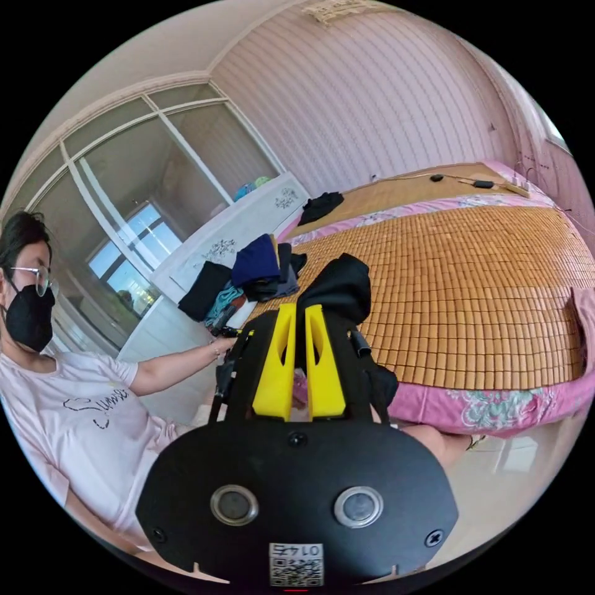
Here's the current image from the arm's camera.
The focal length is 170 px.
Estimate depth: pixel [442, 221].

22.1 in.

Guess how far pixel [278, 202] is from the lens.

60.9 in.

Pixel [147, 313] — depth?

38.2 in.

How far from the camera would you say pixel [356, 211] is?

44.0 in.

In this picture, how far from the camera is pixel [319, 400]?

2.4 in.

